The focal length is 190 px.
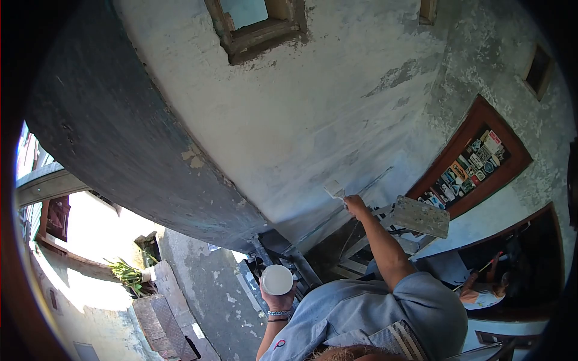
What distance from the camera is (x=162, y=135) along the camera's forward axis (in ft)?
0.740

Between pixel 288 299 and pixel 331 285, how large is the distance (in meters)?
0.150

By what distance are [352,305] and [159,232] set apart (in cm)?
282.3

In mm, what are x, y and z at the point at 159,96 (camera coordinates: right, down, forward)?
(-197, -120, 183)

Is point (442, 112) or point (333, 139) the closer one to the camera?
point (333, 139)

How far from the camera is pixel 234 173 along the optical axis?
428 millimetres

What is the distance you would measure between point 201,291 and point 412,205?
7.743 feet

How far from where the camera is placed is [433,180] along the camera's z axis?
1.089 meters

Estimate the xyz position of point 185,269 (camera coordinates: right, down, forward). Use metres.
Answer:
(-1.490, 1.140, 1.882)

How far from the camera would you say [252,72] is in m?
0.260

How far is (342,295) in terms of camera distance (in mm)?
352

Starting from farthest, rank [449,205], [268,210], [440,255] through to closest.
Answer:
[440,255]
[449,205]
[268,210]

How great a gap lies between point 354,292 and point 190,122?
484mm

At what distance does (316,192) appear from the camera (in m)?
0.861

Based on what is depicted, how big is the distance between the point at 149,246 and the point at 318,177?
2.906 metres

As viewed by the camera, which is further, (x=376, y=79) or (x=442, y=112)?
(x=442, y=112)

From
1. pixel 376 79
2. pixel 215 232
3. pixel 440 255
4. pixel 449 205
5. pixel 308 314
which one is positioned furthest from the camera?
pixel 440 255

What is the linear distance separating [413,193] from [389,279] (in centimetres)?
127.7

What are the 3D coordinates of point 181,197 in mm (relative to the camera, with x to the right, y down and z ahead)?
(-256, 33, 342)

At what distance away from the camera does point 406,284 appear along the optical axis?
10.39 inches

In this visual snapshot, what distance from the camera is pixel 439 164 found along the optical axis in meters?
0.962

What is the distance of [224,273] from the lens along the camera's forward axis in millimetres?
1931
